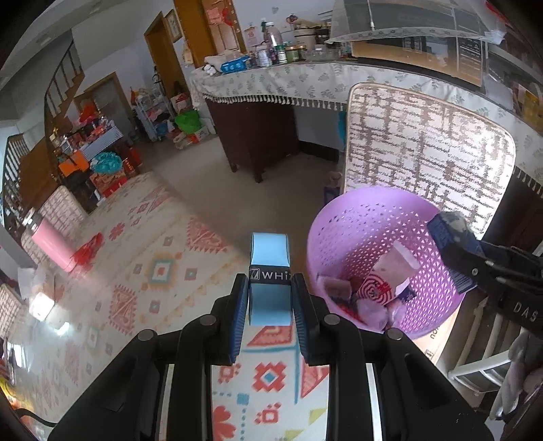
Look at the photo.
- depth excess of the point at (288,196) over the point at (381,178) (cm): 103.5
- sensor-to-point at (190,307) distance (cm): 22.8
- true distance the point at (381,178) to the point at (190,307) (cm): 47.0
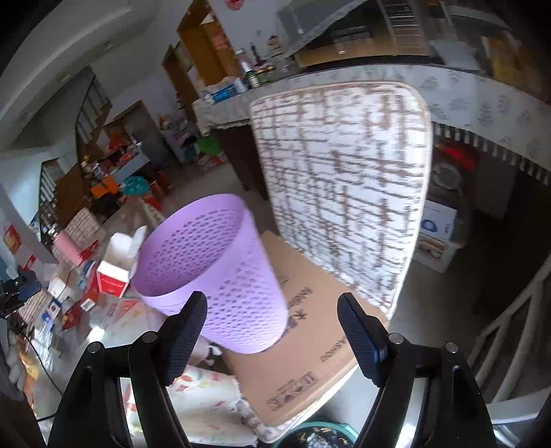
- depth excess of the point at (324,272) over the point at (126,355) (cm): 40.8
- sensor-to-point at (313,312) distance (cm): 40.9
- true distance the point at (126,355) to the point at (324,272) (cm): 44.6
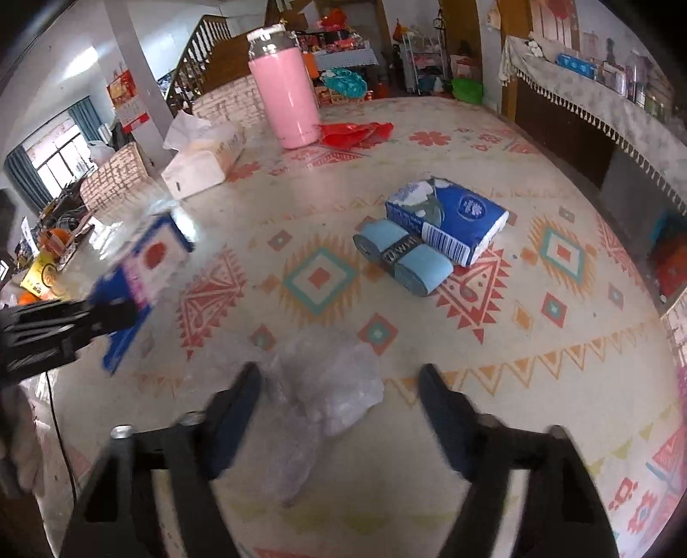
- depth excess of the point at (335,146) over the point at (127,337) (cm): 11.2
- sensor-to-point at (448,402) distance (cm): 8.1
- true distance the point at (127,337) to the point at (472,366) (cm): 26.1
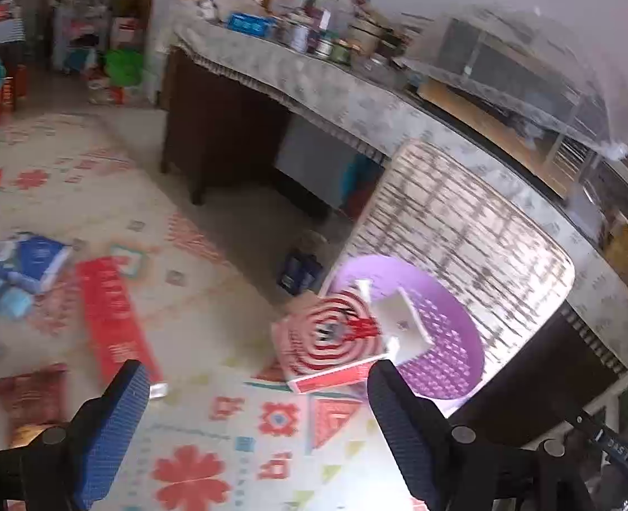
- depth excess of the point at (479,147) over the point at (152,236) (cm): 44.0
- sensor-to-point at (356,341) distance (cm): 24.8
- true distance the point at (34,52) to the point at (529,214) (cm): 472.9
